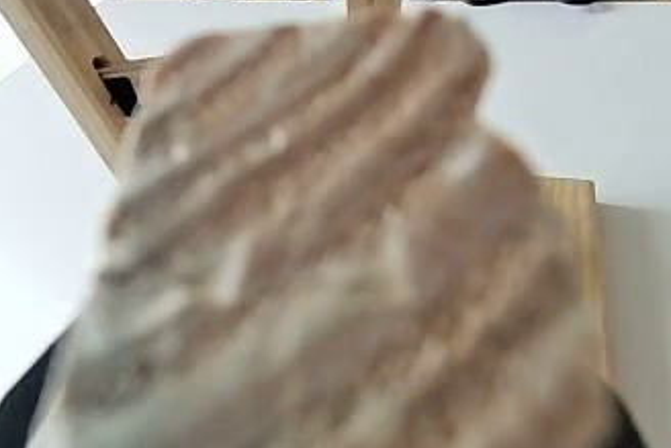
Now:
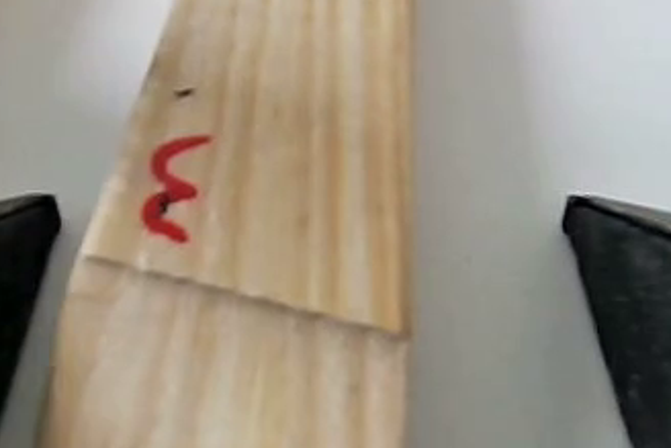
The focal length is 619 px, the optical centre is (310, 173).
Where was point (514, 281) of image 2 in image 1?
out of view
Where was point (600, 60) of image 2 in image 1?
out of view
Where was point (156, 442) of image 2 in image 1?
out of view
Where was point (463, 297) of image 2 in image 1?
out of view
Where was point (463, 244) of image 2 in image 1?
out of view
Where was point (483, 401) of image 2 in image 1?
out of view
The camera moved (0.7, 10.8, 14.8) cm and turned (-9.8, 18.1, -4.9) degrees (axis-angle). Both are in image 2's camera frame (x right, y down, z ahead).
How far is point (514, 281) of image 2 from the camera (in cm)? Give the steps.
Same point in image 1: out of view, so can't triangulate
Estimated depth ~ 9.3 cm
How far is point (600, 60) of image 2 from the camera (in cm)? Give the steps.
Same point in image 1: out of view, so can't triangulate
Estimated depth ~ 11.8 cm
